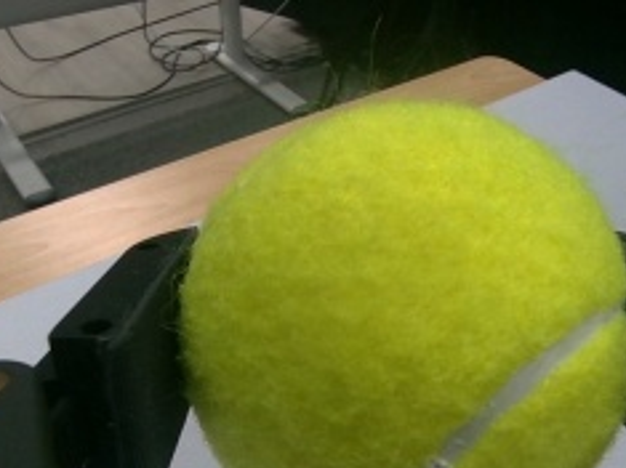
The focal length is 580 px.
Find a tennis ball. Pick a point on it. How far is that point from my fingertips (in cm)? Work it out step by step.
Where the fingertips would meet: pixel (382, 294), depth ≈ 10.8 cm
Tennis ball: pixel (408, 339), depth ≈ 7.1 cm
Ahead = object depth − fingertip depth = 7.1 − 10.8 = -3.7 cm
Right of the fingertips ≈ 0.2 cm
Down from the fingertips ≈ 0.7 cm
Distance = √(ahead² + right² + down²) = √((-3.7)² + 0.2² + 0.7²) = 3.8 cm
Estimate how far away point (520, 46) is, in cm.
133.5
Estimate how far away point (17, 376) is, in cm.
7.5
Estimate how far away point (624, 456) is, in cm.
28.8
